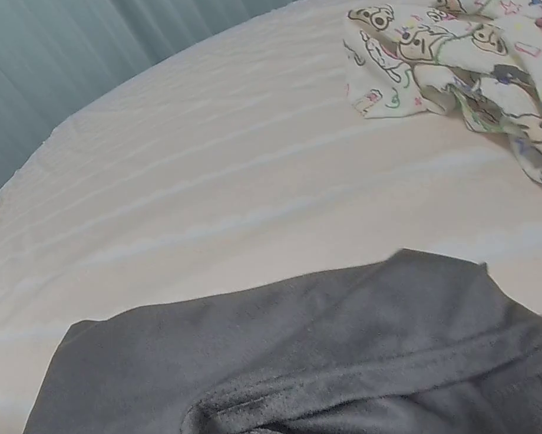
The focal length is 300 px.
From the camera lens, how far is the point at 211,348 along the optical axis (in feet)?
0.474

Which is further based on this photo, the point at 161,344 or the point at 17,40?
the point at 17,40

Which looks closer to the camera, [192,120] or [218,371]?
[218,371]

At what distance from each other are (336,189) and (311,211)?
0.028 meters

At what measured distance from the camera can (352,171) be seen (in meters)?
0.248

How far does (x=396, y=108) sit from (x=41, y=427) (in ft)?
1.255

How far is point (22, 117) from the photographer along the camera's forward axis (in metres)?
1.449

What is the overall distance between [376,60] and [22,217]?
0.640 metres

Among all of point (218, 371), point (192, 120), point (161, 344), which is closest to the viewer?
point (218, 371)

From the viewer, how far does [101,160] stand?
50.9 centimetres

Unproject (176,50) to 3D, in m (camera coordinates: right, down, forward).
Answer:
(-0.395, -0.801, 1.358)

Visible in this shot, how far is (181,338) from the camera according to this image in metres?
0.153

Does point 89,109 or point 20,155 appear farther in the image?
point 20,155

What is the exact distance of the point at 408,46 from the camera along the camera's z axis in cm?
25.7

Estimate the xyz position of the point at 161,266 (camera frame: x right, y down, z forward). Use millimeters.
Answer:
(-88, 39, 235)

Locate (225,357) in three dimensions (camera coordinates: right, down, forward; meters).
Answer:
(-0.020, 0.068, 0.138)

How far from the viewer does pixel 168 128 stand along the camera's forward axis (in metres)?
0.467

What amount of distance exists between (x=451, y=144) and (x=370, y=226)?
0.354ft

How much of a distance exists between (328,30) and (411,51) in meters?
0.376

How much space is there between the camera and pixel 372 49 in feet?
0.908

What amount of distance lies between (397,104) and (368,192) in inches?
4.53

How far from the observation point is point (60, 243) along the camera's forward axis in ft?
1.105

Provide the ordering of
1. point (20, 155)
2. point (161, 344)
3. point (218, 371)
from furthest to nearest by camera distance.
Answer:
point (20, 155) > point (161, 344) > point (218, 371)
